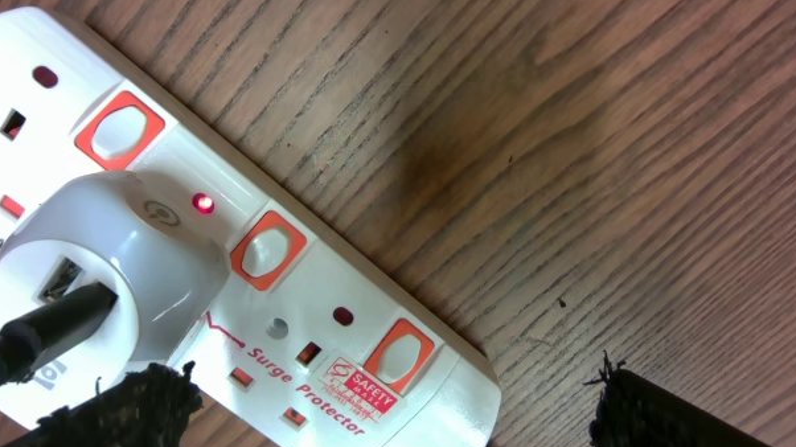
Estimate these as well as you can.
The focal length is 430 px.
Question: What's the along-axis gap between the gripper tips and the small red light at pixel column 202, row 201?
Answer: 2.0 inches

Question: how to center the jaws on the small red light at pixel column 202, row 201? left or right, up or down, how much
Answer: 2.3 inches to the left; 1.0 inches up

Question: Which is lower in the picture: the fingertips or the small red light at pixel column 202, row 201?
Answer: the fingertips

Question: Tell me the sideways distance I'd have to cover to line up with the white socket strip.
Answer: 0.8 inches to the left

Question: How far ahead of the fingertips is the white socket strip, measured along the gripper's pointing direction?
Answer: 1.5 inches

